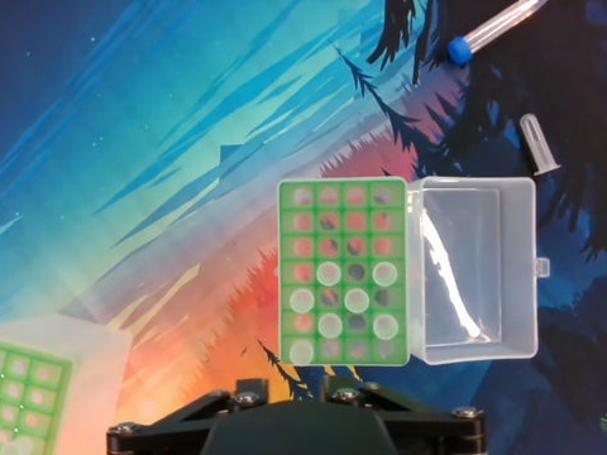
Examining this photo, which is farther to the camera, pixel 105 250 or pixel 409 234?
pixel 105 250

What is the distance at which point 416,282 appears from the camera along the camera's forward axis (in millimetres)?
378

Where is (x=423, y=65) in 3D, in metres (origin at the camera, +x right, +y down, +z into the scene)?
(0.106, -0.144, 0.511)

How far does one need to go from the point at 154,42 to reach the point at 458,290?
1.145 feet

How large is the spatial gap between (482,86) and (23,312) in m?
0.466

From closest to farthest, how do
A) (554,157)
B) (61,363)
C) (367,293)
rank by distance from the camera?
(367,293) → (61,363) → (554,157)

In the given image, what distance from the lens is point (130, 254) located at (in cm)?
52.7

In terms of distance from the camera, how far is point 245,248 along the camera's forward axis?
0.520m

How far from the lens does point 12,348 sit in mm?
395

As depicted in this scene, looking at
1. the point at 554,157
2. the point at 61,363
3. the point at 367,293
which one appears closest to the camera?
the point at 367,293

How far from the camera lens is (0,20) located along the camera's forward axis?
53.7cm

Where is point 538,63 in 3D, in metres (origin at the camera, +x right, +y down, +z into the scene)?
(0.205, -0.143, 0.505)

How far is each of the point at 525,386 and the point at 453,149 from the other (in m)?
0.218

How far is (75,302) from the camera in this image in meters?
0.529

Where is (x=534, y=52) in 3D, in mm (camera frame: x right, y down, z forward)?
(202, -153, 505)

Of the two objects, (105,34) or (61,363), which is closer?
(61,363)

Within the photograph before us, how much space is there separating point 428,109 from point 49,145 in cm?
34.8

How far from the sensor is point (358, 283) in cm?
37.2

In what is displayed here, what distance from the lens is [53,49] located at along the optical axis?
1.751 ft

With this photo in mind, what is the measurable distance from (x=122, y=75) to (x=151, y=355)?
0.260 meters

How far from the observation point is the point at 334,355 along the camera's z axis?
0.374m

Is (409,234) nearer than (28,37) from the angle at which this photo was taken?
Yes

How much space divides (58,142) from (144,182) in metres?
0.089
